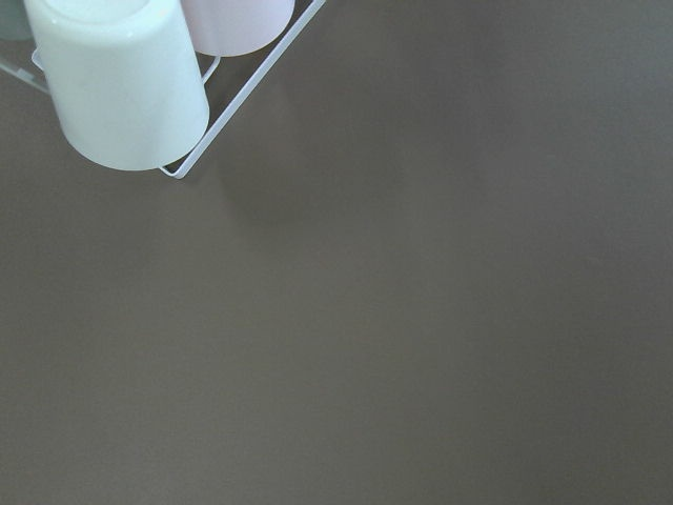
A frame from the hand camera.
- Report the depth value at point (546, 300). I need it in centimeters. A rough figure will do. Digits only.
= 34
- Distance of point (546, 300) relative to point (185, 320)? I need it in centimeters. A rough figure will do. Digits only.
= 25
- Say how far point (301, 124) is from point (215, 146). I need it in centimeters. A rough figure will do. Digits only.
= 6
- Checking: how far is point (215, 146) from my camera right now? I need it in centimeters. A rough figure will do. Digits only.
= 34
- How far into the scene is point (561, 213), counting from the camera? I need it in centimeters. A rough figure will do. Digits only.
= 34
- Point (223, 459) is how far from the camera? I need it in centimeters. A rough figure will do. Digits only.
= 35
